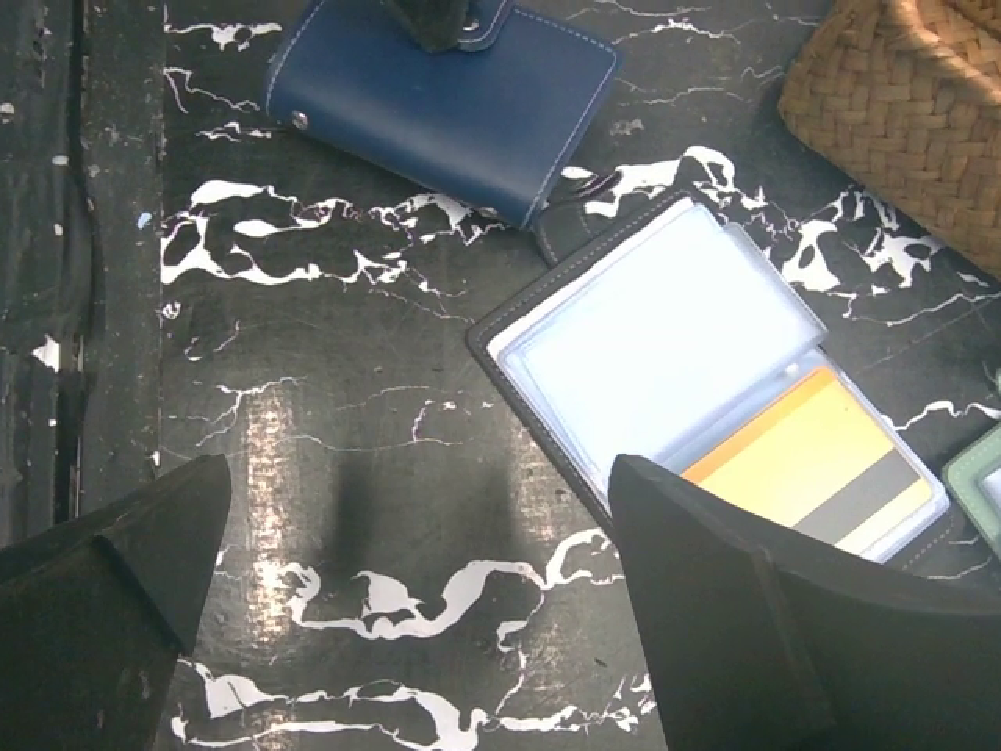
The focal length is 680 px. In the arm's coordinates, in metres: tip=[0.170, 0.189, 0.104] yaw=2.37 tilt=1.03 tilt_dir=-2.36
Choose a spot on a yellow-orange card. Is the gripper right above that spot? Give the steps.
Yellow-orange card: at (809, 468)
Going straight down, the gripper lands at: (410, 476)
Gap right in the picture ≈ 0.134 m
Gap up in the picture ≈ 0.001 m
Picture right, in the arm's axes = (cos(yaw), sin(yaw)) = (cos(2.37), sin(2.37)) = (-0.717, 0.697)
Picture up, in the arm's axes = (-sin(yaw), cos(yaw)) = (-0.697, -0.717)
Move = gap right × picture right + gap up × picture up = 0.134 × (-0.717, 0.697) + 0.001 × (-0.697, -0.717) = (-0.097, 0.093) m
Target = tip + move = (0.170, 0.189) + (-0.097, 0.093) = (0.073, 0.282) m
Distance to move = √((-0.097)² + 0.093²) = 0.134 m
Lined up (within 0.02 m)? 0.134 ≥ 0.02, so no
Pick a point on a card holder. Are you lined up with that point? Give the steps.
Card holder: at (465, 116)
Going straight down, the gripper lands at: (410, 476)
Gap right in the picture ≈ 0.018 m
Gap up in the picture ≈ 0.119 m
Picture right, in the arm's axes = (cos(yaw), sin(yaw)) = (cos(2.37), sin(2.37)) = (-0.717, 0.697)
Picture up, in the arm's axes = (-sin(yaw), cos(yaw)) = (-0.697, -0.717)
Move = gap right × picture right + gap up × picture up = 0.018 × (-0.717, 0.697) + 0.119 × (-0.697, -0.717) = (-0.096, -0.073) m
Target = tip + move = (0.170, 0.189) + (-0.096, -0.073) = (0.074, 0.116) m
Distance to move = √((-0.096)² + (-0.073)²) = 0.121 m
Lined up (within 0.02 m)? 0.121 ≥ 0.02, so no
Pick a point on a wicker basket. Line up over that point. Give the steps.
Wicker basket: at (943, 116)
Going straight down, the gripper lands at: (410, 476)
Gap right in the picture ≈ 0.161 m
Gap up in the picture ≈ 0.107 m
Picture right, in the arm's axes = (cos(yaw), sin(yaw)) = (cos(2.37), sin(2.37)) = (-0.717, 0.697)
Picture up, in the arm's axes = (-sin(yaw), cos(yaw)) = (-0.697, -0.717)
Move = gap right × picture right + gap up × picture up = 0.161 × (-0.717, 0.697) + 0.107 × (-0.697, -0.717) = (-0.190, 0.035) m
Target = tip + move = (0.170, 0.189) + (-0.190, 0.035) = (-0.020, 0.224) m
Distance to move = √((-0.190)² + 0.035²) = 0.193 m
Lined up already (within 0.02 m)? 0.193 ≥ 0.02, so no
